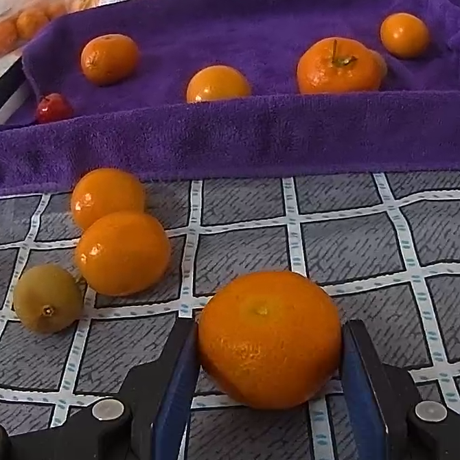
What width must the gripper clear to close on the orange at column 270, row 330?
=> 0.037 meters
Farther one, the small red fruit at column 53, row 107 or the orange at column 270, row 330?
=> The small red fruit
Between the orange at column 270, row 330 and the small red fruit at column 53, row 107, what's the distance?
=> 0.207 meters
